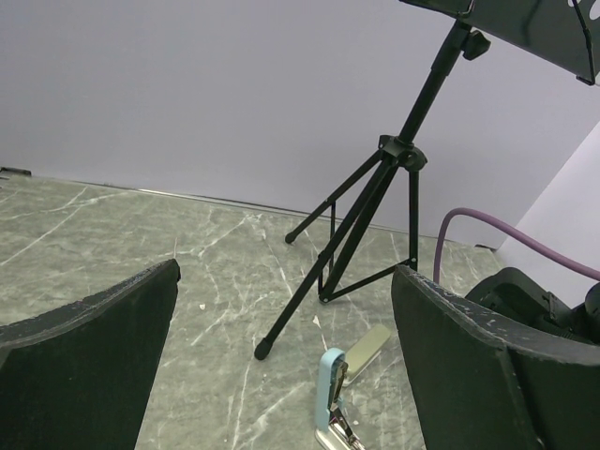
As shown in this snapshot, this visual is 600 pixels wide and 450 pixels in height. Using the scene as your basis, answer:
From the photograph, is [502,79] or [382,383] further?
[502,79]

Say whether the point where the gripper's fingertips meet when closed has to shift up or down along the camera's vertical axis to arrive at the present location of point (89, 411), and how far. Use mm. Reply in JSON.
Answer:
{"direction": "down", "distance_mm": 27}

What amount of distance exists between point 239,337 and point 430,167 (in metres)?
0.579

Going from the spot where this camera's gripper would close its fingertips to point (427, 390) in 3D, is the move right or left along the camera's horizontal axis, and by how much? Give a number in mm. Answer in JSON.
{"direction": "right", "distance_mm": 44}

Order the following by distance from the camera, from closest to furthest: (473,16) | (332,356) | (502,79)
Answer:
1. (473,16)
2. (332,356)
3. (502,79)

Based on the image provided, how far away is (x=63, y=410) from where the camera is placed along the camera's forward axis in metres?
0.078

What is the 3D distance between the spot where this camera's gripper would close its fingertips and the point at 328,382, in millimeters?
287

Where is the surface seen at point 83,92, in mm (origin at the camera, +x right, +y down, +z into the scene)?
(-357, -224, 604)

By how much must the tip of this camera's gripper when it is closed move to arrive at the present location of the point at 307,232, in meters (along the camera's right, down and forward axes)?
(0.023, -0.006, 0.626)

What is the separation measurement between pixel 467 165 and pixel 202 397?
74.1 cm

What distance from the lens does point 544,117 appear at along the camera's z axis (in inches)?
31.65

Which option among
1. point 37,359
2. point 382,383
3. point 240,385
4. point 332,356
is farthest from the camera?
point 382,383

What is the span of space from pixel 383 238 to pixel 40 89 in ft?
2.367

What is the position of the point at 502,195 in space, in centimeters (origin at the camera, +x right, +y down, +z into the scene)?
(51.7, -8.1, 92.2)

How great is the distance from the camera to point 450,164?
0.839m

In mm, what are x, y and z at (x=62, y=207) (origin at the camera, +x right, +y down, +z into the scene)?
(-392, -33, 602)

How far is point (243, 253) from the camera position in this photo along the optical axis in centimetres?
65.5

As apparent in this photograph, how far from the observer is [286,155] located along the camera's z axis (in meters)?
0.744

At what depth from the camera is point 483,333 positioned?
0.079 m

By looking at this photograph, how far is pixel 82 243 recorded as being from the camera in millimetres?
554

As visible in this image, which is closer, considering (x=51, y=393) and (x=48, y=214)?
(x=51, y=393)

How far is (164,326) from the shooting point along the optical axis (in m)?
0.135

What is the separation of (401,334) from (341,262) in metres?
0.434

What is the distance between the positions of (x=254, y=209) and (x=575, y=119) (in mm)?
749

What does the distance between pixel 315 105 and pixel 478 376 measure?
669 mm

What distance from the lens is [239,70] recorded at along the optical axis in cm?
63.2

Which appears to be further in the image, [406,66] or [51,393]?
[406,66]
